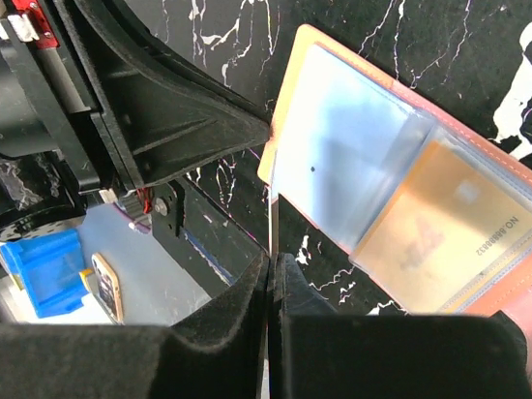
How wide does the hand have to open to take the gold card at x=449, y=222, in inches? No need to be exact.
2 inches
